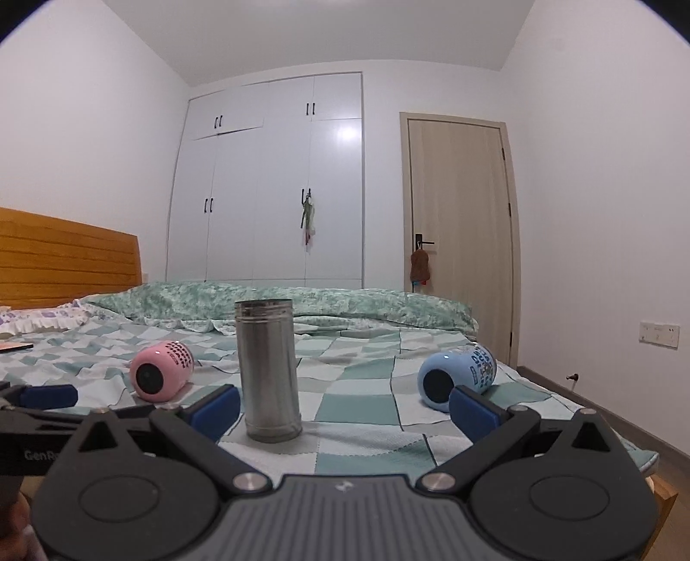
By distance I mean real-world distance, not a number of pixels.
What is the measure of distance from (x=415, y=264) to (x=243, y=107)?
6.924 ft

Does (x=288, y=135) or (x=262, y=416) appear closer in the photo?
(x=262, y=416)

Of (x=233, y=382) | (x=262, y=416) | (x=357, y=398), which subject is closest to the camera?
(x=262, y=416)

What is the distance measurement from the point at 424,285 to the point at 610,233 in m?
1.39

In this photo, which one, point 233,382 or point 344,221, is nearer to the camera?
point 233,382

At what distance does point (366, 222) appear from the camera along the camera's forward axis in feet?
7.68

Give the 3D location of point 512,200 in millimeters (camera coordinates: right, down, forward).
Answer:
(1314, -890, 2206)

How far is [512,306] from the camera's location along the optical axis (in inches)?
88.65

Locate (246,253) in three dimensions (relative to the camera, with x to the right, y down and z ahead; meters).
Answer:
(-0.799, -0.462, 2.451)

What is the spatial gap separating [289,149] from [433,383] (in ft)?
8.23

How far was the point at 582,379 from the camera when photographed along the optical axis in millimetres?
1429

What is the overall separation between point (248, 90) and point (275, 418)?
3.14 m

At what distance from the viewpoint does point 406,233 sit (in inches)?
91.13

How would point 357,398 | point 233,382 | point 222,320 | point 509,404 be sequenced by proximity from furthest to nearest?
point 222,320
point 233,382
point 357,398
point 509,404

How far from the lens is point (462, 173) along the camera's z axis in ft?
7.35

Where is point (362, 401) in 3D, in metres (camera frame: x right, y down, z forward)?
(0.022, 0.124, 0.434)

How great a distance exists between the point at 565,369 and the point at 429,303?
1.16m

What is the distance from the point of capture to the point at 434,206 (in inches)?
89.81

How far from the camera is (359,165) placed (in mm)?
2326

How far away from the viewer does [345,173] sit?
92.15 inches

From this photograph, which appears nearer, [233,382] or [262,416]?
[262,416]

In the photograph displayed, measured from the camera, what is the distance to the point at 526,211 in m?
2.10

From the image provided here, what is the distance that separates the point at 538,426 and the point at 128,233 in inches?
105.81
